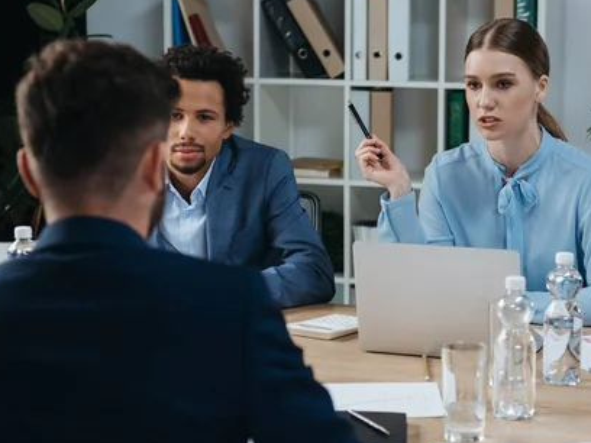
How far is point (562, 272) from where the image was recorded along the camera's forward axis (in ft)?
11.4

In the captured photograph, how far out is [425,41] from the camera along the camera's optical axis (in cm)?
741

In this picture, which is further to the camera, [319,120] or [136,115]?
[319,120]

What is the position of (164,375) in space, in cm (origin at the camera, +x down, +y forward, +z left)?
(15, 200, 13)

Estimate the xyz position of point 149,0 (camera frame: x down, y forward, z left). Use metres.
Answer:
(-0.84, 7.76, 0.56)

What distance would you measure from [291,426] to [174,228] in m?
2.64

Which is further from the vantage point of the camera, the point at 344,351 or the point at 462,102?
the point at 462,102

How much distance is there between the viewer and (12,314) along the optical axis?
2013 mm

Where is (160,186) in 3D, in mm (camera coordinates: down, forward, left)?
(-38, 2170, 145)

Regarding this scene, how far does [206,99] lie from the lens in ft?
15.4

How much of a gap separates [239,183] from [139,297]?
2.66m

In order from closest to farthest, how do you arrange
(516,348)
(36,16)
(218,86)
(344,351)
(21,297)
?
(21,297) → (516,348) → (344,351) → (218,86) → (36,16)

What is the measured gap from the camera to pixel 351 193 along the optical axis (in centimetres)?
733

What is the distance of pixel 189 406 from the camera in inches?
79.1

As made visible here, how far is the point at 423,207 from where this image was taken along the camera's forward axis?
4.64m

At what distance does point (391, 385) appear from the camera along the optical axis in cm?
334

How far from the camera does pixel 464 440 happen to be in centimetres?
291

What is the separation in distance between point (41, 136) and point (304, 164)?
5.36 m

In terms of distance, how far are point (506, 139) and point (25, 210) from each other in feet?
9.59

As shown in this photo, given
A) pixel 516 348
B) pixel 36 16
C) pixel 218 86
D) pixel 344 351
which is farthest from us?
pixel 36 16

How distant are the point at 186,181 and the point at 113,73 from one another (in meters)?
2.62

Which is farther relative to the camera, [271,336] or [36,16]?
[36,16]

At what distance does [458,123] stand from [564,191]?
106 inches
